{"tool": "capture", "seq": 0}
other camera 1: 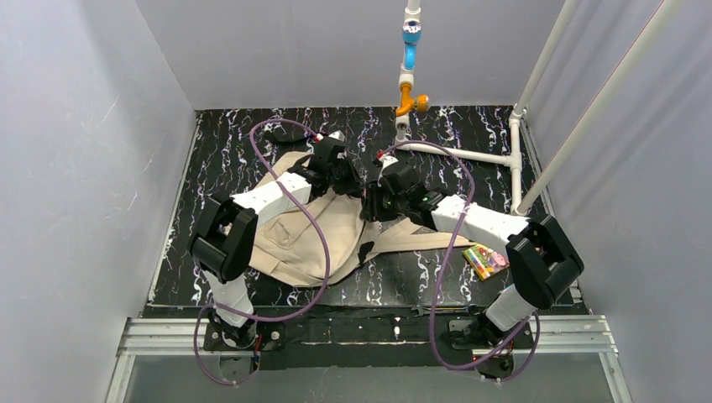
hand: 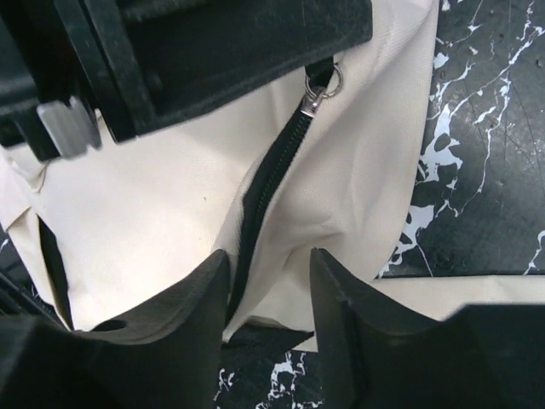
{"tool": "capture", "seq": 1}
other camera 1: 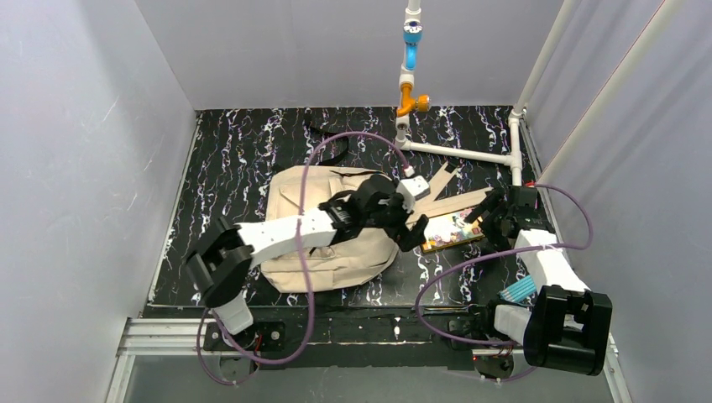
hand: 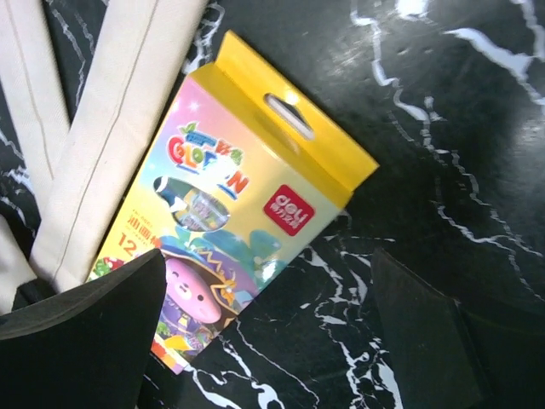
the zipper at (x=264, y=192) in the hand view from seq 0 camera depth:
0.134 m.
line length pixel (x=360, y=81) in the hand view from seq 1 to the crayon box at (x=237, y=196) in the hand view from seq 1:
0.072 m.
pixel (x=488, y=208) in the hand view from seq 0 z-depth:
0.187 m.
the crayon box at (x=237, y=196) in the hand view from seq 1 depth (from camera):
0.169 m.
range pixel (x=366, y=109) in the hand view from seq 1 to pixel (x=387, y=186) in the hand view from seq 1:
0.034 m.
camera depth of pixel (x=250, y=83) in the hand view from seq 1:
0.162 m.
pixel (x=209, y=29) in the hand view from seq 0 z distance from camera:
0.086 m.
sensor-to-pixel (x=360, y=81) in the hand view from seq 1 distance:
0.148 m.
